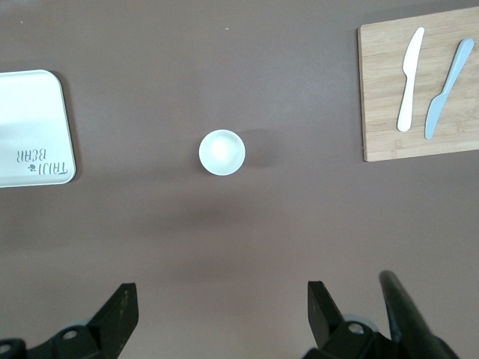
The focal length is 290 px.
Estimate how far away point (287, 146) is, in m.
0.552
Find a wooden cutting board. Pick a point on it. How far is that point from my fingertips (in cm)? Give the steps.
Where the fingertips would meet: pixel (222, 286), depth ≈ 16.4 cm
Wooden cutting board: pixel (383, 40), depth ≈ 49.4 cm
Ahead = object depth - fingertip depth = 49.4 - 16.4 = 33.0 cm
Right of the fingertips ≈ 25.6 cm
Down from the fingertips ≈ -30.1 cm
Total distance = √(ahead² + right² + down²) = √(33.0² + 25.6² + (-30.1)²) = 51.5 cm
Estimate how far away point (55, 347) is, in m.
0.098
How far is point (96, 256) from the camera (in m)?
0.620
